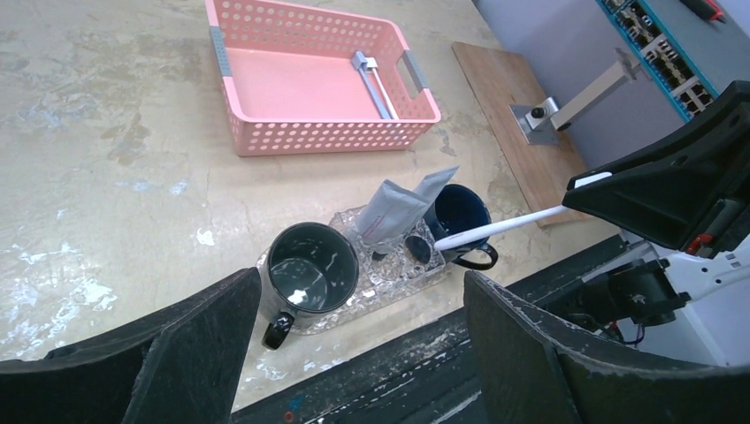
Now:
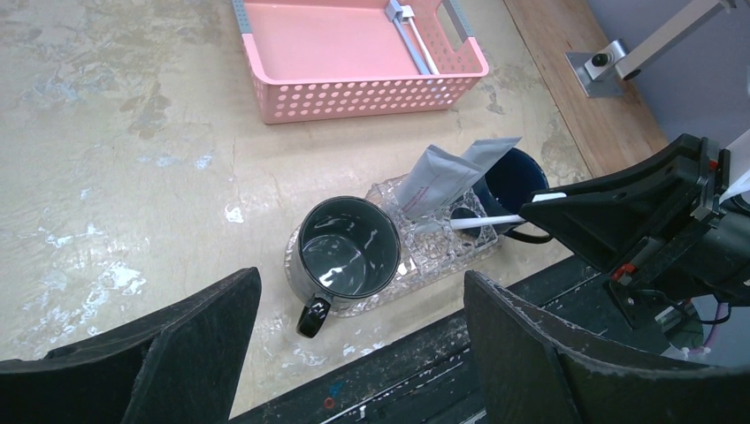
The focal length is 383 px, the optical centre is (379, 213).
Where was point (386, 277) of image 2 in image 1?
[345, 295]
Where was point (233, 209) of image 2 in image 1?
[204, 233]
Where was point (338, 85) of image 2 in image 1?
[307, 124]
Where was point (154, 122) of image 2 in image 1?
[133, 150]
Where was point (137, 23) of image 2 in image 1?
[122, 59]
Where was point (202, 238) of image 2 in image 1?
[173, 259]
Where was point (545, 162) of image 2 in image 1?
[491, 200]
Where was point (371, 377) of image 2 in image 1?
[330, 392]
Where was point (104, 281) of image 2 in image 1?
[75, 297]
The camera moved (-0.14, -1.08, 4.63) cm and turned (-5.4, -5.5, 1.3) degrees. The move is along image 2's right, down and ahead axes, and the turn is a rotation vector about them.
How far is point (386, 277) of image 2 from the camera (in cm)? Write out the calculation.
Match in image 1: (345, 295)
Lens distortion: small
With the camera's turn undone = (345, 295) rotated by (5.4, 5.5, -1.3) degrees = (384, 258)
Shift in y = 258 - 277 = -19 px
Pixels from centre = 258 - 213 = 45 px
Depth = (focal length × move down - pixels from centre × move ahead) / shift = (383 × (-1.08) - 45 × 4.63) / (-19) = (-413.64 - 208.35) / (-19) = -621.99 / (-19) = 32.7 cm
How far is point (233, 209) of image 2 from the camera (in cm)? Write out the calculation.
Match in image 1: (204, 233)
Lens distortion: small
With the camera's turn undone = (204, 233) rotated by (5.4, 5.5, -1.3) degrees = (247, 200)
Shift in x = 247 - 233 = 14 px
Pixels from centre = 247 - 379 = -132 px
Depth = (focal length × move right - pixels from centre × move ahead) / shift = (383 × (-0.14) - (-132) × 4.63) / 14 = (-53.62 - (-611.16)) / 14 = 557.54 / 14 = 39.8 cm
